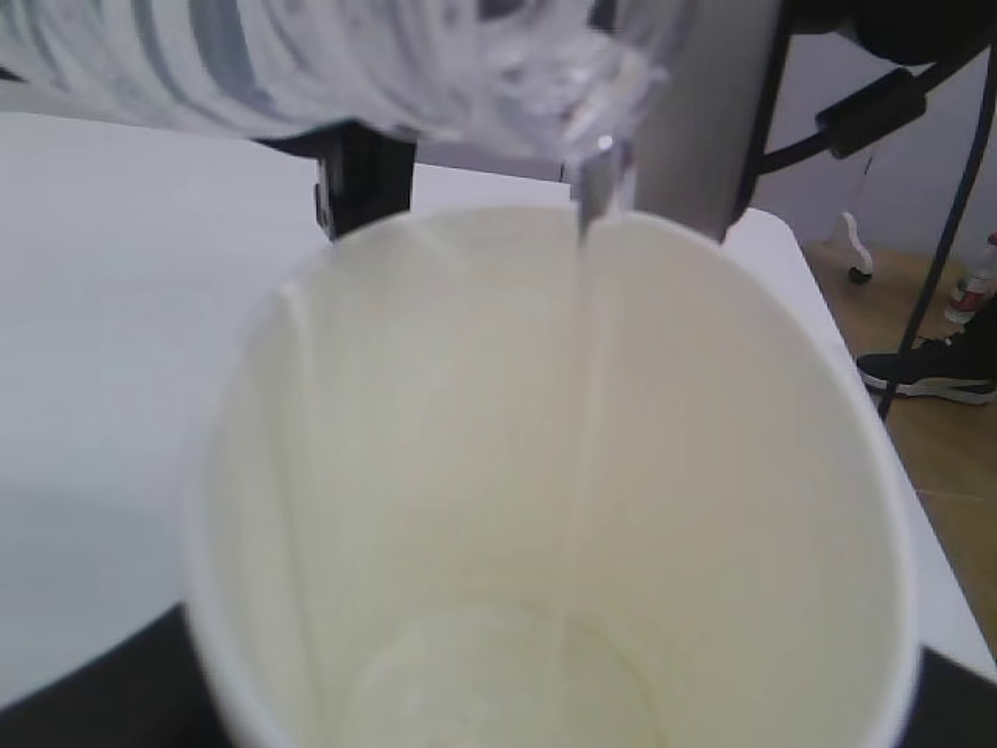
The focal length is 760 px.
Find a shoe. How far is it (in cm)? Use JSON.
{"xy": [943, 366], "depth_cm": 181.7}
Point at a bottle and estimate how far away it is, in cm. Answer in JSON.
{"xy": [971, 292], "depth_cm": 214.2}
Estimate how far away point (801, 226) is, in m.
2.340
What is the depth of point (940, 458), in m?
1.627
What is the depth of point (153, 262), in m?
0.410
